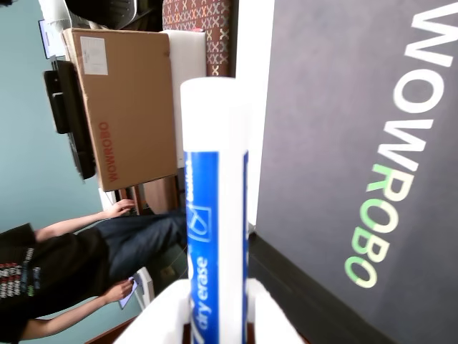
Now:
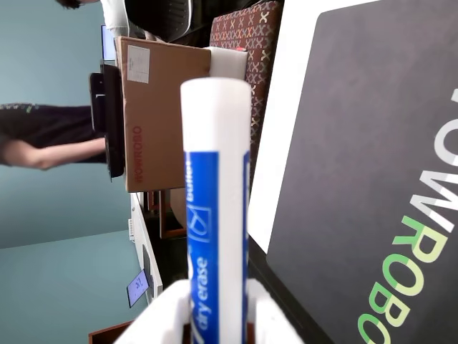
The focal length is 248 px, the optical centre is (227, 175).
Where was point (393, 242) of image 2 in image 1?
[367, 189]
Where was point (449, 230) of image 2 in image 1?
[414, 169]
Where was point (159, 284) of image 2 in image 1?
[149, 280]
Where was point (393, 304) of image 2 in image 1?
[374, 243]
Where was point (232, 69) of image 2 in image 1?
[192, 51]
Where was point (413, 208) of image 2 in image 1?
[381, 156]
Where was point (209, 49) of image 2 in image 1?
[165, 32]
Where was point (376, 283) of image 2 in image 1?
[357, 228]
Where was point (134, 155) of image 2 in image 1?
[104, 152]
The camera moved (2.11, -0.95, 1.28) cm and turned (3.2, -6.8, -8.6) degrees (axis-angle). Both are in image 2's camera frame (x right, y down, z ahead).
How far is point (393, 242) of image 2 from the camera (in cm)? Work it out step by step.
Match in image 1: (367, 189)
Lens distortion: small
With the camera's turn undone = (367, 189) rotated by (-3.2, 6.8, 8.6) degrees = (405, 230)
Disparity in x = 405 - 393 = 12 px
Pixels from centre = 405 - 227 = 178 px
Depth = (focal length · move right - pixels from centre · move ahead) / disparity = (248 · 2.11 - 178 · 1.28) / 12 = (523.28 - 227.84) / 12 = 295.44 / 12 = 24.6 cm
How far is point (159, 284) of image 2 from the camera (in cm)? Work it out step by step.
Match in image 1: (149, 280)
Lens distortion: small
With the camera's turn undone = (149, 280) rotated by (-3.2, 6.8, 8.6) degrees = (163, 282)
Disparity in x = 163 - 159 = 4 px, too small to triangulate
Estimated depth ≈ 162.6 cm
